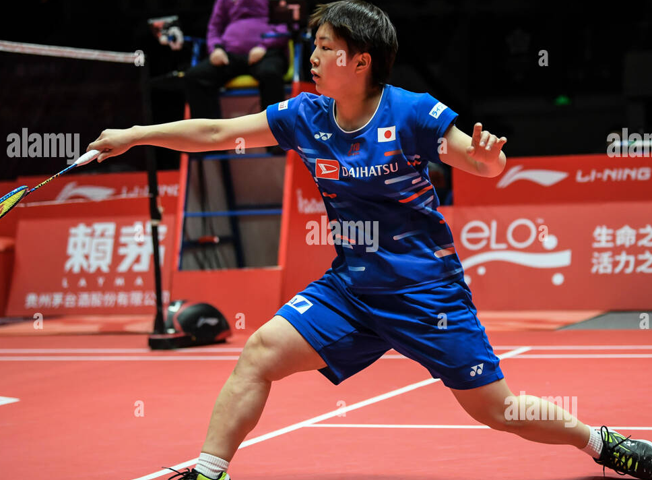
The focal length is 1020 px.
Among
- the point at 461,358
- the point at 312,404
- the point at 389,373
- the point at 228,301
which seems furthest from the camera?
the point at 228,301

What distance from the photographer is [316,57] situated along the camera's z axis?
360 centimetres

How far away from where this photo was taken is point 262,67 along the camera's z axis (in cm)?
955

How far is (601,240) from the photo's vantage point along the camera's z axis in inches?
390

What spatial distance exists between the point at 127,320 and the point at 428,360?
731 cm

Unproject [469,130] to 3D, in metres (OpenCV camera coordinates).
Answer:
(2.78, -2.12, 19.69)

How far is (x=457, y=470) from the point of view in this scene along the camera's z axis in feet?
13.3

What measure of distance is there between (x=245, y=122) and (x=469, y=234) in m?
6.78

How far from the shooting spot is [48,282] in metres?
11.2

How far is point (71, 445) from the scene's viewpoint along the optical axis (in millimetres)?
4755

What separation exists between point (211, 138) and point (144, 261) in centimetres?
720

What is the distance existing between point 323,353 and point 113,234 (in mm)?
7819

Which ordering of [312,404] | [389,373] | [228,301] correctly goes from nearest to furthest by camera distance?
1. [312,404]
2. [389,373]
3. [228,301]

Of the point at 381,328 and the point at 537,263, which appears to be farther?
the point at 537,263

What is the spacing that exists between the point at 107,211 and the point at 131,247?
628mm

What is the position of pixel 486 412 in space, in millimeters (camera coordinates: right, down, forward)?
(575, 615, 3612)

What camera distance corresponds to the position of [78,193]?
37.8 feet

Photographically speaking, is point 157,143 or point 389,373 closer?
point 157,143

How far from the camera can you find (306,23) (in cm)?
997

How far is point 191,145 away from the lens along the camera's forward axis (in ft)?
12.4

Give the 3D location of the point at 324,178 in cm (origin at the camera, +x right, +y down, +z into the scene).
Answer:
(0, -22, 371)

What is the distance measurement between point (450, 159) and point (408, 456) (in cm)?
148

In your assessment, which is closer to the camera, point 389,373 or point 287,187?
point 389,373
